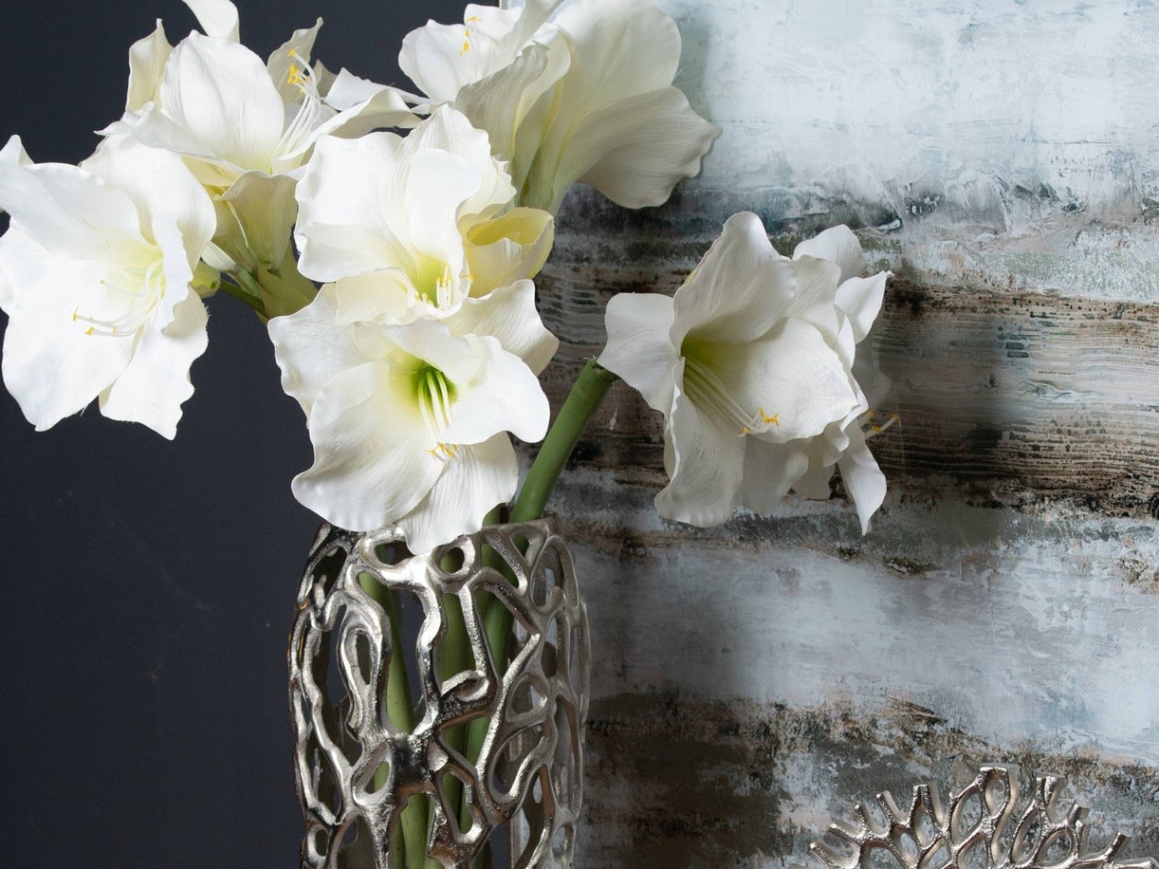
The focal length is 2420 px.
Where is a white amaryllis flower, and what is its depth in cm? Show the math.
Position in the image: (751, 374)
Edges: (721, 522), (759, 220)
Span in the image = sqrt((759 - 721)^2 + (522 - 220)^2) = 304 px
True span: about 16.0 cm
Distance from the camera = focal length * true span / span in the image = 2420 * 16.0 / 304 = 127.4 cm
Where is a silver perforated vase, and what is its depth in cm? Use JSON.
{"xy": [438, 784], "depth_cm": 128.5}
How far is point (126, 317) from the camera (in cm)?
127.5
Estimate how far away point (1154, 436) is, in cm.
130.9
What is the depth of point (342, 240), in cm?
122.8
